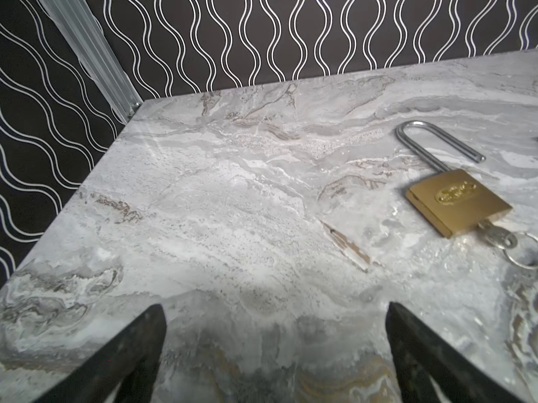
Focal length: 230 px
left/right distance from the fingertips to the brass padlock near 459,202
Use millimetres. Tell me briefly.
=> It comes to 142 millimetres to the right.
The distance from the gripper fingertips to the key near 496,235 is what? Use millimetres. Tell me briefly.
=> Around 169 millimetres to the key near 496,235.
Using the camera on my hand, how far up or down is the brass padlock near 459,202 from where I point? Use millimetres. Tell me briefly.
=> I'd say 1 millimetre up.
